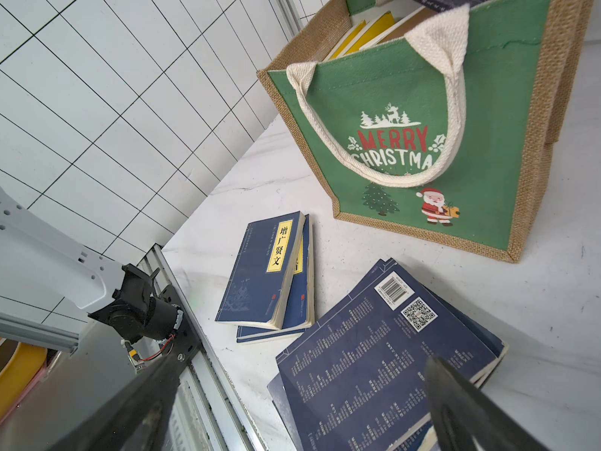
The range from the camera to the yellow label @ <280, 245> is 0.427 m.
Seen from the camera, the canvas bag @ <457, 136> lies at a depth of 0.199 m.
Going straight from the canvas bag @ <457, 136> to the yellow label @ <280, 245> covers 0.294 m.
